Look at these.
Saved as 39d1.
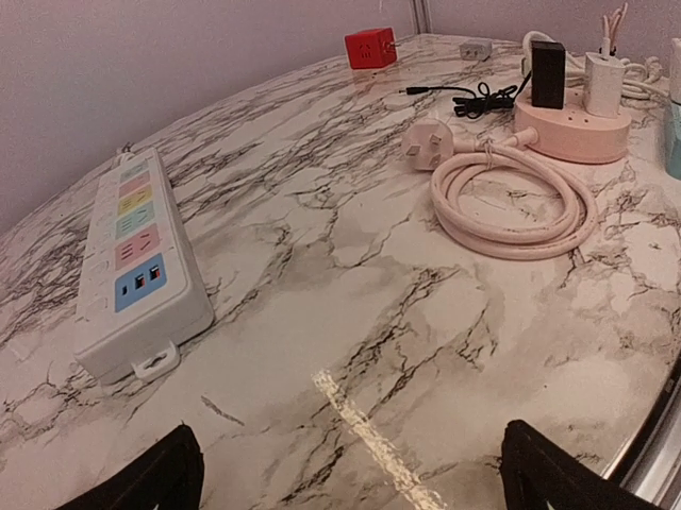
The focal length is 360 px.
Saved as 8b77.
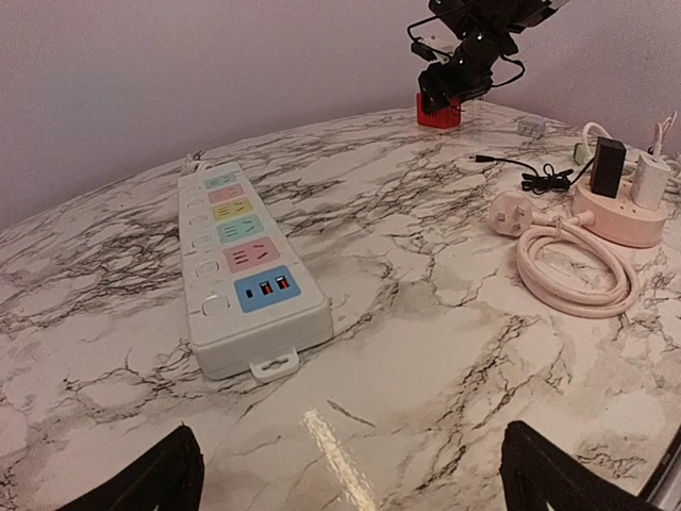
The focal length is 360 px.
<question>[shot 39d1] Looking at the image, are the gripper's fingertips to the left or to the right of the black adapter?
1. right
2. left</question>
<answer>2</answer>
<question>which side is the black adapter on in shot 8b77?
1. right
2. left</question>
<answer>1</answer>
